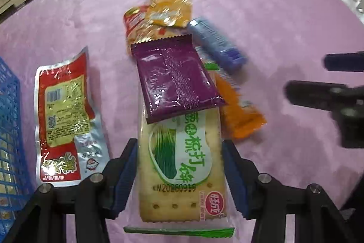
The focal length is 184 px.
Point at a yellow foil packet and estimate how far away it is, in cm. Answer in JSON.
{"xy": [171, 8], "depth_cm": 22.4}
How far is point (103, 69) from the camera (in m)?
0.19
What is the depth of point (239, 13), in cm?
24.2
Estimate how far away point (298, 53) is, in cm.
21.6
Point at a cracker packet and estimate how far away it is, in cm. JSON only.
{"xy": [181, 163], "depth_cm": 10.5}
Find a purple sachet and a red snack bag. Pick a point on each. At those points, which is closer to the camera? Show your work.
Purple sachet: at (175, 81), depth ~ 12.3 cm
Red snack bag: at (136, 27), depth ~ 21.3 cm
Compare the depths: 12.3 < 21.3
Closer to the camera: purple sachet
